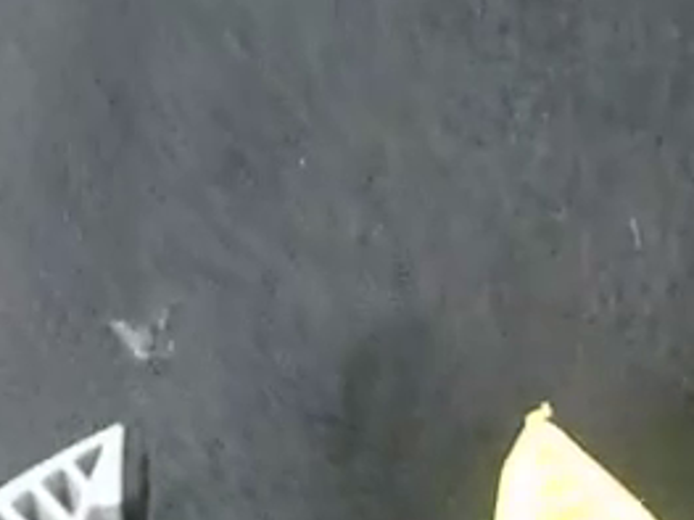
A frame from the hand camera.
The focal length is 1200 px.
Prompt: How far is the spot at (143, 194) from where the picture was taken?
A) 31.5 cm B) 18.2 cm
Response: B) 18.2 cm

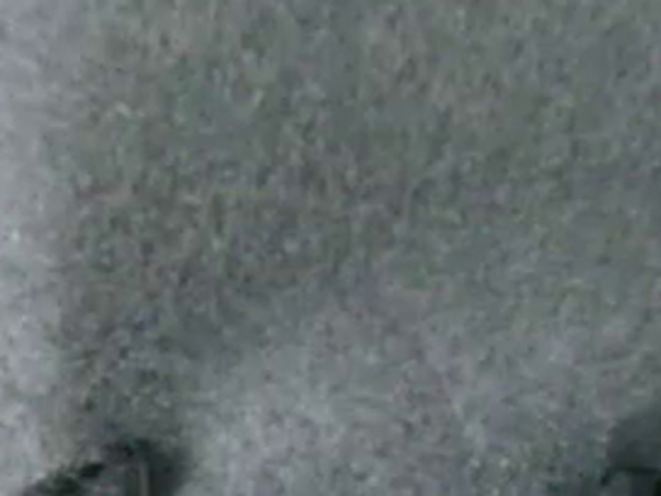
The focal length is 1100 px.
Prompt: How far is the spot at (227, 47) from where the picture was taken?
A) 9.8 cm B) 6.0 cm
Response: A) 9.8 cm

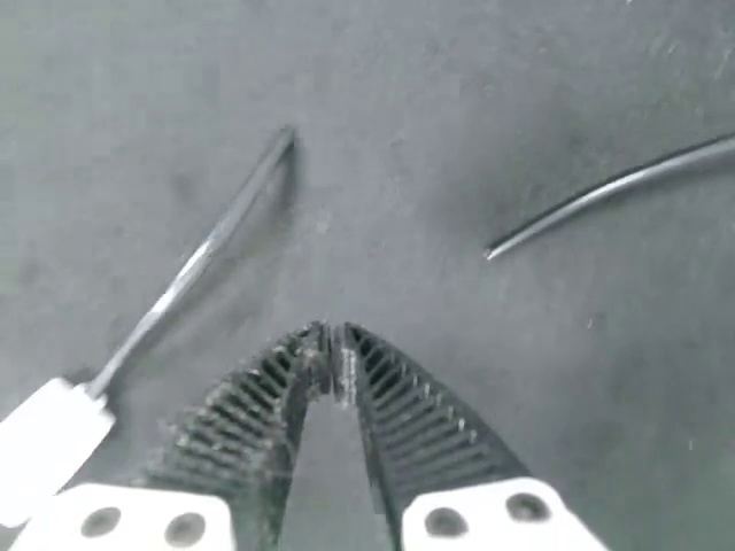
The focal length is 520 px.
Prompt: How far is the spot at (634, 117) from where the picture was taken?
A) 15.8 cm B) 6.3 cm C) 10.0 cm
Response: A) 15.8 cm

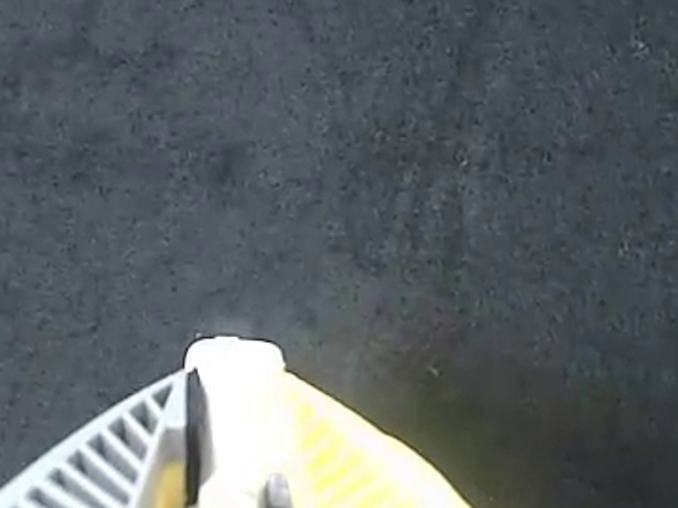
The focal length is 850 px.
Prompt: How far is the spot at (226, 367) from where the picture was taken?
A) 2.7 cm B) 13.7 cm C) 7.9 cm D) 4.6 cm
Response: B) 13.7 cm

